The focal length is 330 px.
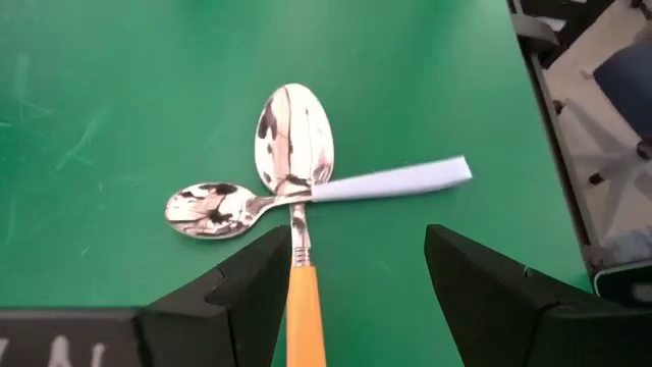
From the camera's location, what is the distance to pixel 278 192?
164mm

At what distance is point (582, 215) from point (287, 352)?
0.595 ft

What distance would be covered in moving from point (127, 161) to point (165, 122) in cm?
2.9

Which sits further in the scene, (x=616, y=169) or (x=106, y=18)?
(x=616, y=169)

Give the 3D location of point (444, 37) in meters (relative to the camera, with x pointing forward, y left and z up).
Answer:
(0.244, -0.086, 0.111)

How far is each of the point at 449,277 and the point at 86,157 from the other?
0.181 m

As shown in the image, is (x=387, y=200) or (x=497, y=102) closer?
(x=387, y=200)

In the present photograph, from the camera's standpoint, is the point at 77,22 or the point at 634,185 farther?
the point at 634,185

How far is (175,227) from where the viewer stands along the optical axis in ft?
0.486

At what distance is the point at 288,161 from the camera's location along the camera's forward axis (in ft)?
0.542

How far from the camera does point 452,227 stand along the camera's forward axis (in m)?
0.175

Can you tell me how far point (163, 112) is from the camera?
0.186 m

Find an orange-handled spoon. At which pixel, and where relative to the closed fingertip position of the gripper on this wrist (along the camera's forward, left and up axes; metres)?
(293, 143), offset (0.057, 0.028, 0.041)

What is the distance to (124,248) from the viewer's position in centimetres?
15.1

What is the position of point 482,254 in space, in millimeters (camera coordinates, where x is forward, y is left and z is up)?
(81, -38, -17)

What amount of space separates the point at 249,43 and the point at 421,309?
19.1 cm

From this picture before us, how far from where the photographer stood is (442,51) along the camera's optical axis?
0.777 feet

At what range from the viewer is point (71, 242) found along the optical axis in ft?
0.490
